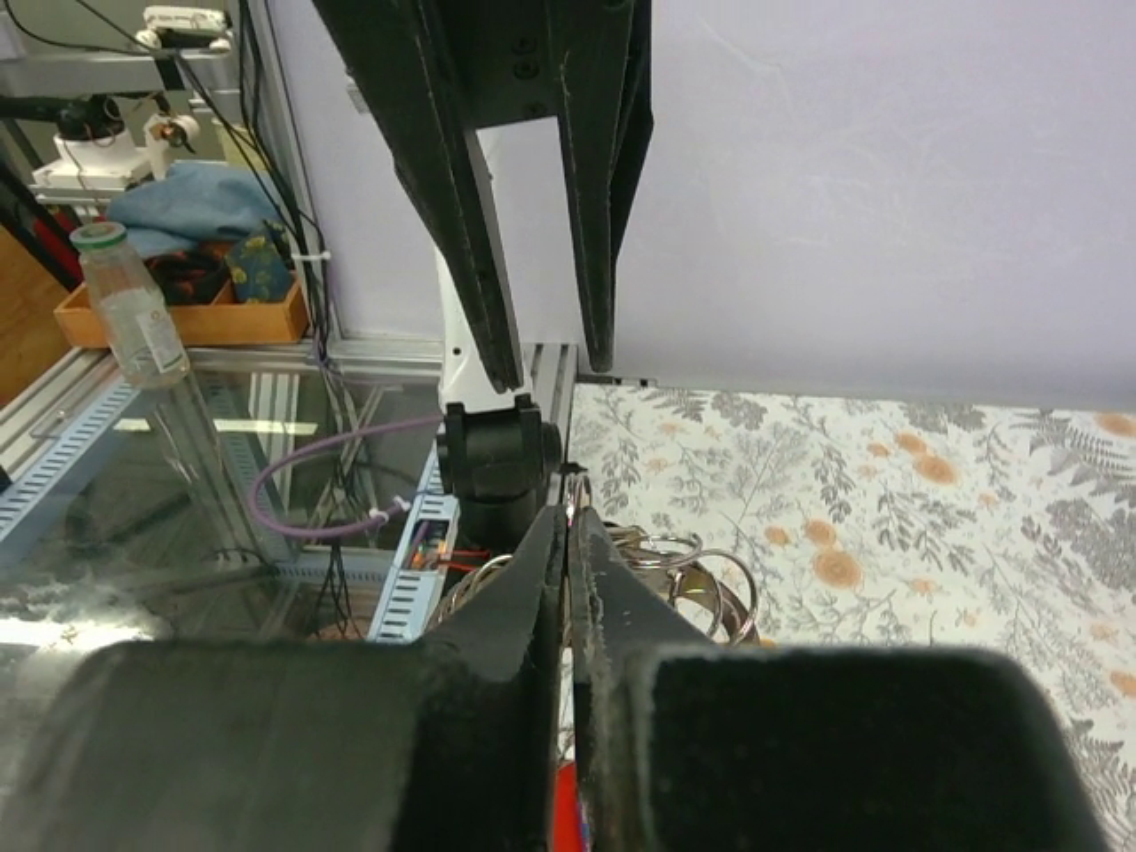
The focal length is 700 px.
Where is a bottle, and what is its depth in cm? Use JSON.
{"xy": [134, 302], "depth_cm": 68.8}
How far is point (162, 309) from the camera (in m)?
0.714
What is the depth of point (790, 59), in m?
0.618
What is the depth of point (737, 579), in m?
0.562
